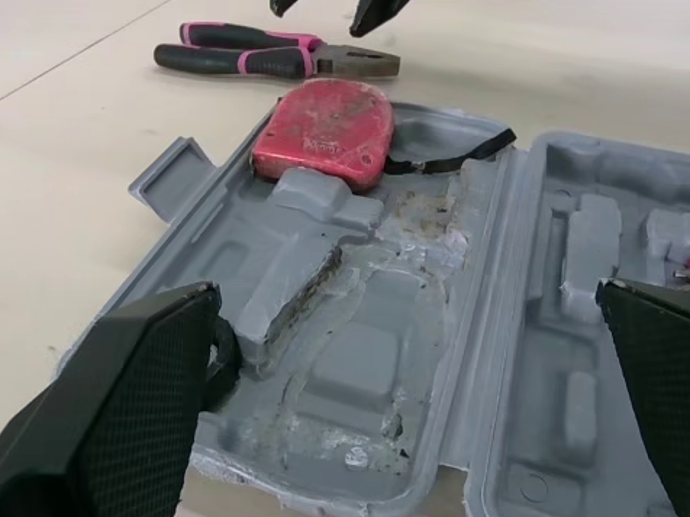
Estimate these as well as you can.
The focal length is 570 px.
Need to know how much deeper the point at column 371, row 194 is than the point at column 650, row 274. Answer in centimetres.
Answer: 4.6cm
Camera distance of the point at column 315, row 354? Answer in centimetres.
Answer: 19.5cm
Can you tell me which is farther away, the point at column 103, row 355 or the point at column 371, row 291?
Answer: the point at column 371, row 291
